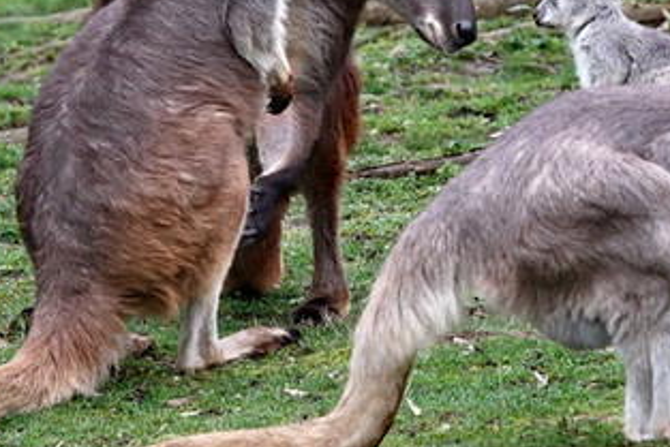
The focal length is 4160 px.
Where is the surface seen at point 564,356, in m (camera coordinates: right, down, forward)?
(0.89, 0.51, 16.11)

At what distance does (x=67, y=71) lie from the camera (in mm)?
16873

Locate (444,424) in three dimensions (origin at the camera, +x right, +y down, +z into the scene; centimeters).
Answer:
(38, 71, 1464)

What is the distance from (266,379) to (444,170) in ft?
18.8

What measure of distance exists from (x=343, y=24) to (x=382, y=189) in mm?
3375

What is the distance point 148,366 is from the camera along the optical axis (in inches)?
669

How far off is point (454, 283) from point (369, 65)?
13125 millimetres

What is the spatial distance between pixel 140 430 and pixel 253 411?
1.55 feet

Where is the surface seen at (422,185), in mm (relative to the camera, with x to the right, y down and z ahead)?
(461, -202, 21824)

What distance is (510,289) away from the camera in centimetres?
1312

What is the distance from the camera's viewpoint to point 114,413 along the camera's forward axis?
51.1ft

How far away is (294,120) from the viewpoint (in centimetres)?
1816

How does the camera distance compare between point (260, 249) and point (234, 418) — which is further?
point (260, 249)

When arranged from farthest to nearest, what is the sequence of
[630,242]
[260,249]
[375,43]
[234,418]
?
1. [375,43]
2. [260,249]
3. [234,418]
4. [630,242]

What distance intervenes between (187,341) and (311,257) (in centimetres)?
369

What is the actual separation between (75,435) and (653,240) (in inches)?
117

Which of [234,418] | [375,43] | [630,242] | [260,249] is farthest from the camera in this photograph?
[375,43]

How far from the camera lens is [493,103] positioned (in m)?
24.2

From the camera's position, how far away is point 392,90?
25.4m

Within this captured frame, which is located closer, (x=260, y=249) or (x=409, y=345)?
(x=409, y=345)

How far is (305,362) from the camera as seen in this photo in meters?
16.7

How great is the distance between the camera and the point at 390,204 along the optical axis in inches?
843

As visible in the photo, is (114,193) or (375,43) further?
(375,43)
